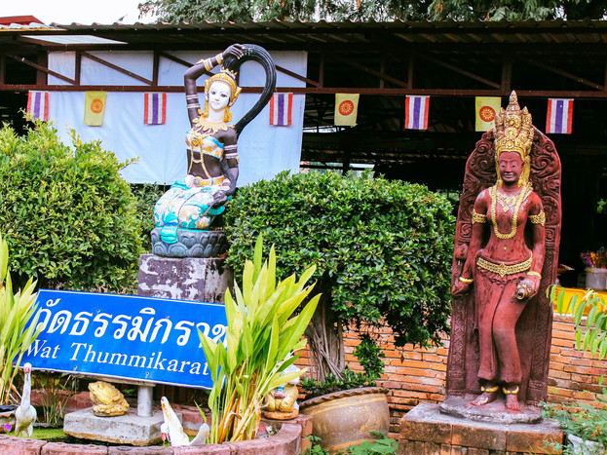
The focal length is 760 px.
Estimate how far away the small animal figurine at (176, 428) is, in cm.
437.9
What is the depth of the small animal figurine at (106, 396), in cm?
471.9
